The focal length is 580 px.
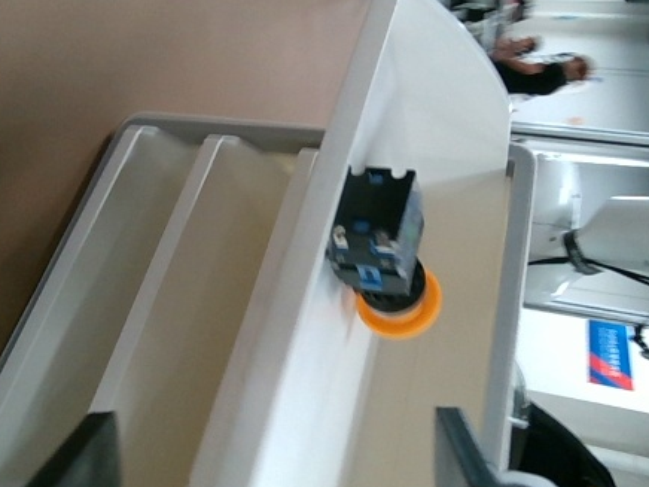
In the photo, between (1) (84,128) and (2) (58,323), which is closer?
(2) (58,323)

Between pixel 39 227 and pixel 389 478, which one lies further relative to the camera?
pixel 39 227

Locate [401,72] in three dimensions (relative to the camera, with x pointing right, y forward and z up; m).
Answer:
(0.039, 0.292, 0.088)

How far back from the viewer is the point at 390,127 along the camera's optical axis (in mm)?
306

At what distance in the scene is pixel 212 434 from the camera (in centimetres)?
19.3

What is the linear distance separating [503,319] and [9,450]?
288mm

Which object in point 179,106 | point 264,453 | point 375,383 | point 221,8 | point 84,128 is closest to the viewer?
point 264,453

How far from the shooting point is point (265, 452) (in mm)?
188

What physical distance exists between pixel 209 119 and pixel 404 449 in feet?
0.795

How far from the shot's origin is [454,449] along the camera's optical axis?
132 mm

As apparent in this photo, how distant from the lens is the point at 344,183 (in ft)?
0.748

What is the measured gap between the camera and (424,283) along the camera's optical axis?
287mm

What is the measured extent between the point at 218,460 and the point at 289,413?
0.144ft

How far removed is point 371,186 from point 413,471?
0.150m

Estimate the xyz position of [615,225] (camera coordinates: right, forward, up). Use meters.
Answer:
(0.369, 0.735, 0.023)

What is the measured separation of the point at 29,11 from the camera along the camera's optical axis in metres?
0.323

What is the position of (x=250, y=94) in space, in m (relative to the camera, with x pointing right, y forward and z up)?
(-0.081, 0.623, 0.164)

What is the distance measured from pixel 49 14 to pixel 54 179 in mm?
102

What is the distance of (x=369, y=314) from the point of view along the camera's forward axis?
291 mm

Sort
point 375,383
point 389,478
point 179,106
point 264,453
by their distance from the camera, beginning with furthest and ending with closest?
point 179,106 > point 375,383 > point 389,478 > point 264,453

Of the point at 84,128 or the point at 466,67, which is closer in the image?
the point at 466,67

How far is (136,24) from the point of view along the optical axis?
41.7 cm

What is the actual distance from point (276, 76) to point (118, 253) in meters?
0.366
